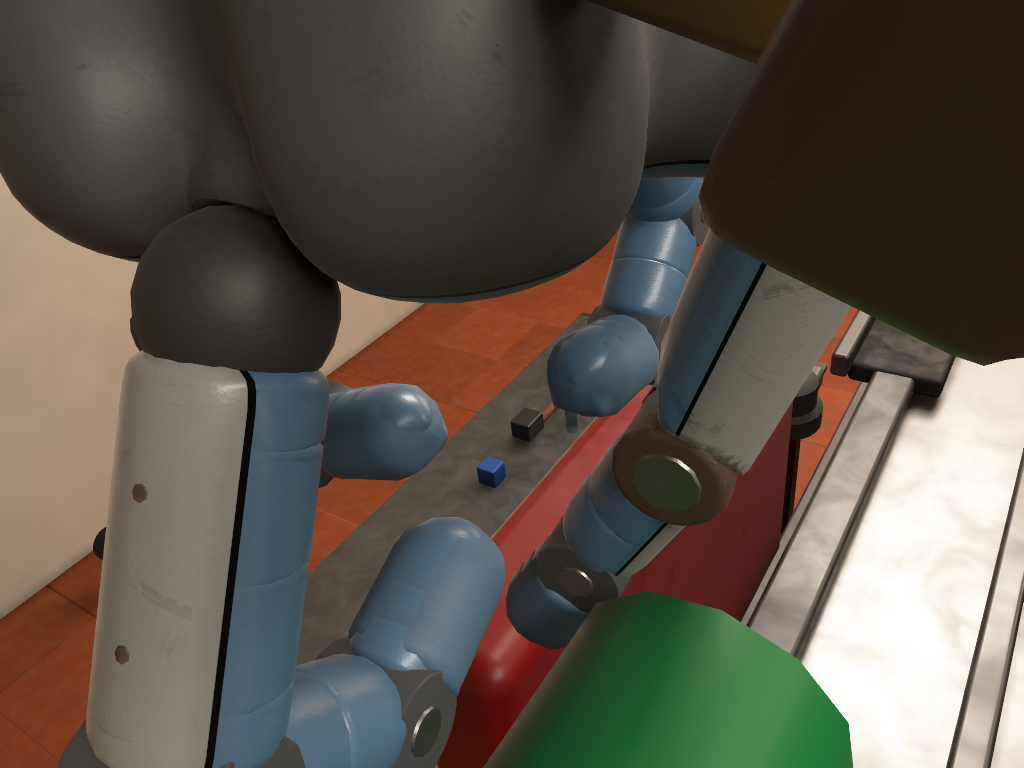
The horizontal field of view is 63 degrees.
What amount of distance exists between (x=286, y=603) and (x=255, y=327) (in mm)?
33

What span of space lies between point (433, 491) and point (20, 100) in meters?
1.501

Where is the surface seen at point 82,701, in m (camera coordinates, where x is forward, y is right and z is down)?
(2.277, -1.177, 0.870)

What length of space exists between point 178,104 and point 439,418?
0.107m

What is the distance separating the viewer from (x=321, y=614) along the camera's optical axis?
53.23 inches

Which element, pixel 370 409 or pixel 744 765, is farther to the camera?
pixel 370 409

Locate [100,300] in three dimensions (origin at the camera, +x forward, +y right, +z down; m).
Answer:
(2.602, -1.289, -0.261)

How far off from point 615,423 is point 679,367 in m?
0.349

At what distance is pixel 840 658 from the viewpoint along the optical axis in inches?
26.70

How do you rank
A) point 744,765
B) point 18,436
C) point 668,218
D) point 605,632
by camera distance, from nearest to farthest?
point 744,765 → point 605,632 → point 668,218 → point 18,436

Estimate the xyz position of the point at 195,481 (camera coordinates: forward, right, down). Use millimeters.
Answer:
(89, -34, 10)

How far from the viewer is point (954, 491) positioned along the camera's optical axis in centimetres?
81.8

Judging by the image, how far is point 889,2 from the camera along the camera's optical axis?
0.025 meters

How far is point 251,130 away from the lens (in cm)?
8.0

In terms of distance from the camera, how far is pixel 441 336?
3.695m

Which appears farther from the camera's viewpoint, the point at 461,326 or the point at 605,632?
the point at 461,326

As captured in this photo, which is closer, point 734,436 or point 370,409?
point 734,436

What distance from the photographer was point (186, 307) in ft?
0.286

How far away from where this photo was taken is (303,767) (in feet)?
0.350

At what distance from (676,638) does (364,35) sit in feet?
0.358

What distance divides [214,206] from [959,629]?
75.2 cm

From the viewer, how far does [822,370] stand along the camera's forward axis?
176.0cm

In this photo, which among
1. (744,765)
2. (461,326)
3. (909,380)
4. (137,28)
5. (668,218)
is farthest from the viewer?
(461,326)
